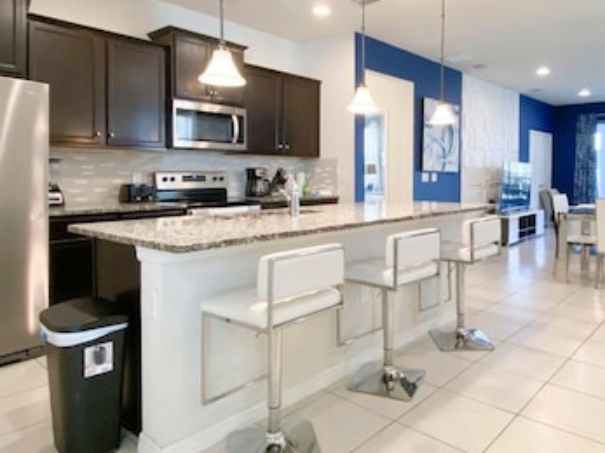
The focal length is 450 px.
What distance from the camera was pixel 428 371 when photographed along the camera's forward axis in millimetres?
2752

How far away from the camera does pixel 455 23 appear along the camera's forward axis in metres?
4.34

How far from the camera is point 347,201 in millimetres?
5095

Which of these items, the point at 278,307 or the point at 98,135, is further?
the point at 98,135

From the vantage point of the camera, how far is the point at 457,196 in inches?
254

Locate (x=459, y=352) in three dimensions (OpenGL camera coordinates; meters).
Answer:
(1.06, -0.82, -2.99)

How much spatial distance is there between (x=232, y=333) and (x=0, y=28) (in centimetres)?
249

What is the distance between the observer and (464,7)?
390cm

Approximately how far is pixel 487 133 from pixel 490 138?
0.52ft

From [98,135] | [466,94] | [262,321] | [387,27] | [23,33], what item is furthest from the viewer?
[466,94]

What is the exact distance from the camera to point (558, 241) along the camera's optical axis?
502 cm

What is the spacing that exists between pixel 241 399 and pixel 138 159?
273 centimetres

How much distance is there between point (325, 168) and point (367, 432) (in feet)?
11.6

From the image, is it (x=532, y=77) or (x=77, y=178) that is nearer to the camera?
(x=77, y=178)

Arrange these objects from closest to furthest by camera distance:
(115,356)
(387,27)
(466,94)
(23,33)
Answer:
(115,356) → (23,33) → (387,27) → (466,94)

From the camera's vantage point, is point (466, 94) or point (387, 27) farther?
point (466, 94)

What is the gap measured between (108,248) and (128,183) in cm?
203

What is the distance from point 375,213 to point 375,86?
2786mm

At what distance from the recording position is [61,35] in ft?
11.5

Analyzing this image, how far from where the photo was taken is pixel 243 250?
2166 mm

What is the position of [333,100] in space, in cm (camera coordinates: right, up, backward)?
(39, 147, -511)

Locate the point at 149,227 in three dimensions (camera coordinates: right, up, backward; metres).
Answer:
(-0.68, 0.01, -2.26)

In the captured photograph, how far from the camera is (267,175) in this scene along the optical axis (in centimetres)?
513
